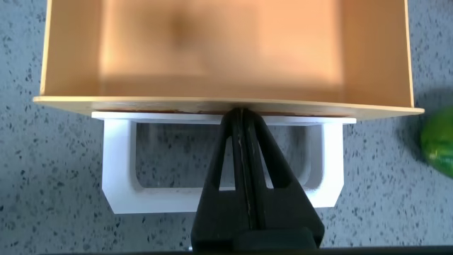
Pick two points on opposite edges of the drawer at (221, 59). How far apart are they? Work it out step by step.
Real size ≈ 18.9 cm
Opposite edges: (43, 59), (410, 59)
Apparent size = 410 − 43 = 367 px
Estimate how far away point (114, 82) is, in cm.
14.4
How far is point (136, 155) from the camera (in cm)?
16.7
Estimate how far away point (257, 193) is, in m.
0.080
